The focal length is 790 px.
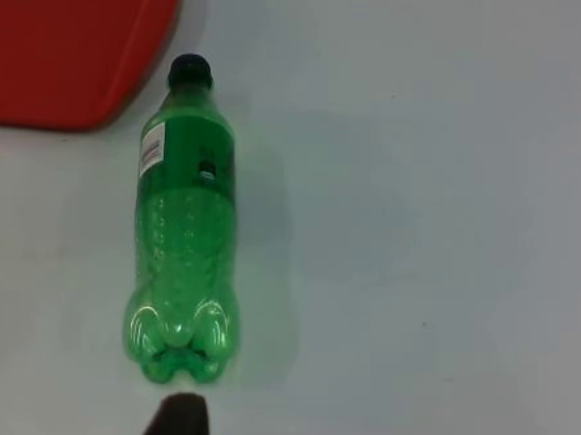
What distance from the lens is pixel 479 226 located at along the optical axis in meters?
0.516

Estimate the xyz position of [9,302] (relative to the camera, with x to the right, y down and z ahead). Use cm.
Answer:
(-16.7, 5.1, 46.6)

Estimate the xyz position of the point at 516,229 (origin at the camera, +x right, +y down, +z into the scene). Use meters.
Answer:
(0.142, 0.008, 0.516)

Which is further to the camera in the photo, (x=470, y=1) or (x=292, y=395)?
(x=470, y=1)

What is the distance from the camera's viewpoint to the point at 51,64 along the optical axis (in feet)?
1.978

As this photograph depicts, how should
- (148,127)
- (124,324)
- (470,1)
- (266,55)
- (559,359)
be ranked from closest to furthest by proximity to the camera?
(124,324)
(559,359)
(148,127)
(266,55)
(470,1)

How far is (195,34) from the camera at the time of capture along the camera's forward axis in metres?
0.640

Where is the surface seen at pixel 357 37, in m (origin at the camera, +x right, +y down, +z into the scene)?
(0.053, -0.144, 0.642)

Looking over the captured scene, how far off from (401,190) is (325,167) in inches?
2.10

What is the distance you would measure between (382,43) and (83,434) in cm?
38.1

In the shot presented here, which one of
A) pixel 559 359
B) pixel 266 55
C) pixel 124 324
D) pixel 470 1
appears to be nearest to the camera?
pixel 124 324

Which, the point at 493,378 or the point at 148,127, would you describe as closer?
the point at 493,378

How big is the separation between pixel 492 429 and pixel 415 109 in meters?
0.251

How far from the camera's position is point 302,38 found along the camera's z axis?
0.639m

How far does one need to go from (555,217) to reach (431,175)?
3.23 inches

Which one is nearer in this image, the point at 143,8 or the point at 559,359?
the point at 559,359

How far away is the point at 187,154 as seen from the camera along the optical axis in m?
0.465

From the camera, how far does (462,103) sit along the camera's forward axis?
1.945 feet

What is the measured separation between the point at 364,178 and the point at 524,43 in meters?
0.197

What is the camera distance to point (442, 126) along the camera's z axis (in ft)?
1.892

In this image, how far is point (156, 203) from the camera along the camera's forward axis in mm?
446

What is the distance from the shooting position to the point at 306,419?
0.425 meters

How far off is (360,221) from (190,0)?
0.273 meters
